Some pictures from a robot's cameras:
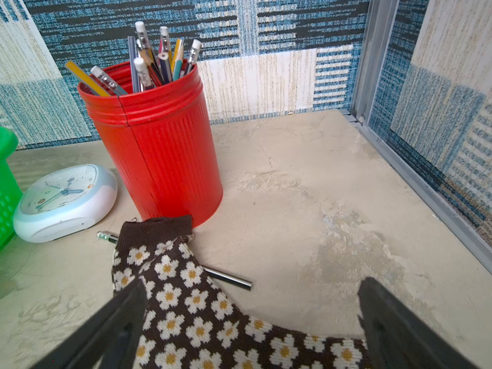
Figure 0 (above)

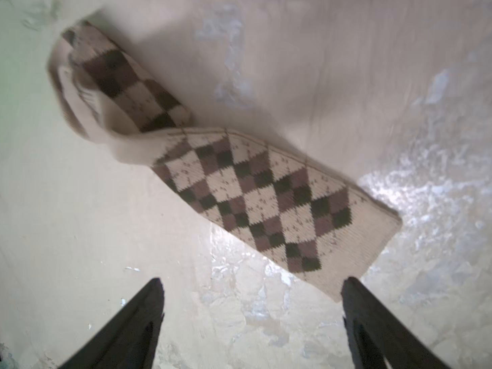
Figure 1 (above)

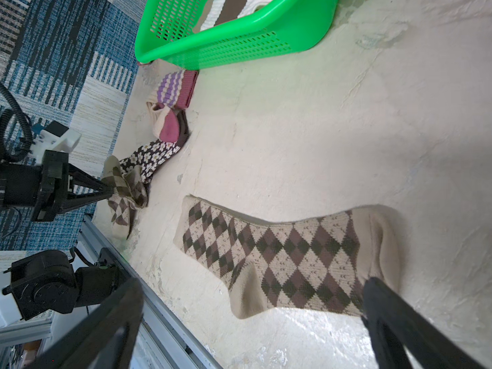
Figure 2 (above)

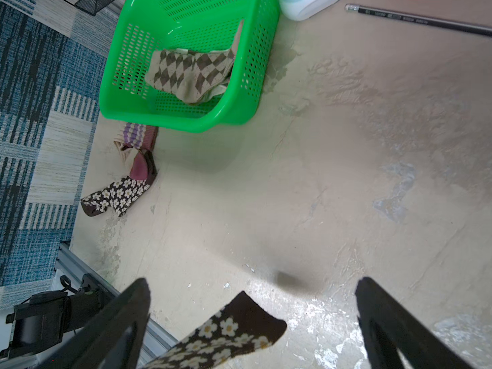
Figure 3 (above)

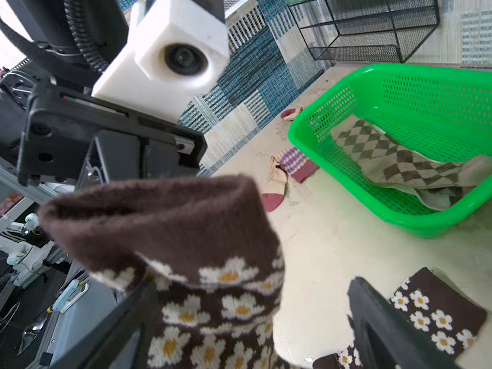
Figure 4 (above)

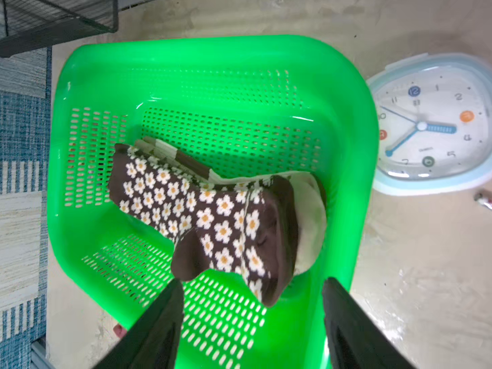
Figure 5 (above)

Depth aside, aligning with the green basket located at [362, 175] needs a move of 7 centimetres right and 2 centimetres up.
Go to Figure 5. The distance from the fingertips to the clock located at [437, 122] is 17 centimetres.
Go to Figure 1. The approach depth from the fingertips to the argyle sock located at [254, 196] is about 7 centimetres.
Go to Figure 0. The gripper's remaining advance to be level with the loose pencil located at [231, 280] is 9 centimetres.
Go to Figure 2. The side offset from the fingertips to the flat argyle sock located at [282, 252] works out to 3 centimetres right.
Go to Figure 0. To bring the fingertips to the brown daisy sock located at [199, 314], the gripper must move 5 centimetres left, 11 centimetres down and 6 centimetres forward.
